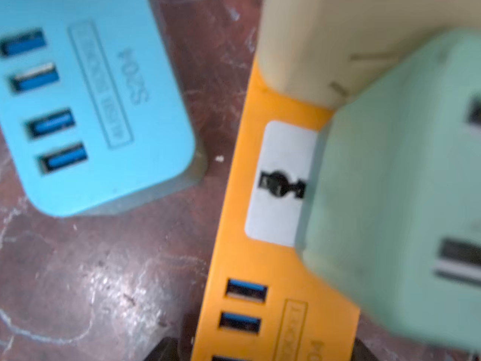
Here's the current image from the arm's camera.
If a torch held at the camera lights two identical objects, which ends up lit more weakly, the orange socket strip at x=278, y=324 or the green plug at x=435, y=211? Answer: the orange socket strip
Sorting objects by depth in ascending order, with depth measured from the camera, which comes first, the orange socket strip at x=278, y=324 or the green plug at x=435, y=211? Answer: the green plug
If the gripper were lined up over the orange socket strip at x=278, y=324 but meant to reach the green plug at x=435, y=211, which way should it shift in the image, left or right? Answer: right
